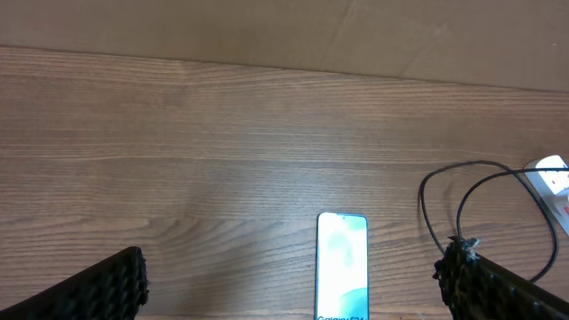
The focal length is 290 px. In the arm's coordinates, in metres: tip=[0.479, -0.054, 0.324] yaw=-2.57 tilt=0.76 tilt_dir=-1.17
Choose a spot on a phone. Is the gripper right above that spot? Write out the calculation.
Phone: at (342, 283)
Going straight down, the gripper lands at: (244, 250)
Offset right in the image ≈ 0.139 m
Offset up in the image ≈ -0.043 m
Image right, in the arm's axes = (cos(yaw), sin(yaw)) = (cos(-2.57), sin(-2.57)) = (-0.841, -0.541)
Image up, in the arm's axes = (-sin(yaw), cos(yaw)) = (0.541, -0.841)
Move = offset right · image right + offset up · image up = 0.139 · (-0.841, -0.541) + (-0.043) · (0.541, -0.841) = (-0.140, -0.039) m
Goal = tip + move = (0.479, -0.054) + (-0.140, -0.039) = (0.339, -0.093) m
Distance to move = √((-0.140)² + (-0.039)²) = 0.145 m
Lined up (within 0.02 m)? 0.145 ≥ 0.02, so no
